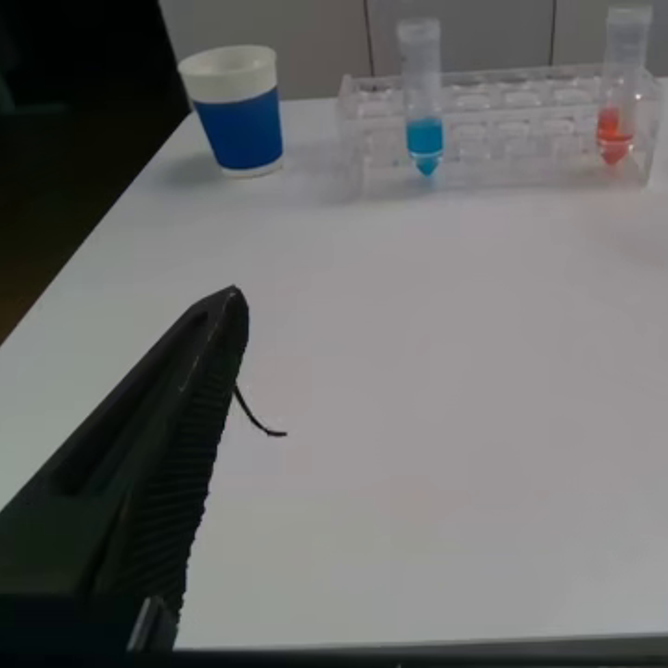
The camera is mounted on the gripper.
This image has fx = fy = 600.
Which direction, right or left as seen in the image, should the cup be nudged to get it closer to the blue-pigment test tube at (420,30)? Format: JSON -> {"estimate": "right"}
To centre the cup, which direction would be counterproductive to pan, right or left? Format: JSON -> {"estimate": "right"}
